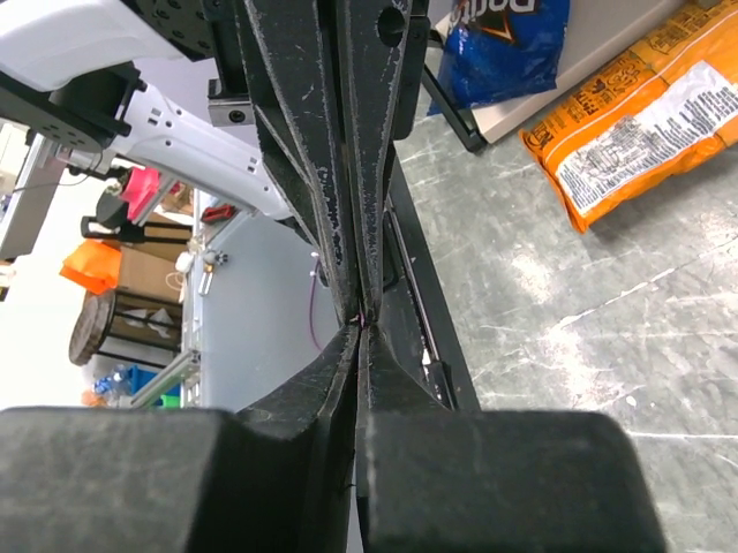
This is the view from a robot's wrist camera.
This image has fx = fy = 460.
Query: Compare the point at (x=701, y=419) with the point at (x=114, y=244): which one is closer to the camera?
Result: point at (x=701, y=419)
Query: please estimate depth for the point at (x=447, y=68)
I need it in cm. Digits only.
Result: 57.6
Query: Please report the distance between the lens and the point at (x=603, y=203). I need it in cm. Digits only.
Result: 39.3
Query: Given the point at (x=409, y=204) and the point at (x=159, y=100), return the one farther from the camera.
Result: point at (x=409, y=204)
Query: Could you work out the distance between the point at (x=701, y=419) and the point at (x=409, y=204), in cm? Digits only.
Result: 40.8
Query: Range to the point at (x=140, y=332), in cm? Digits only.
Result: 226.2
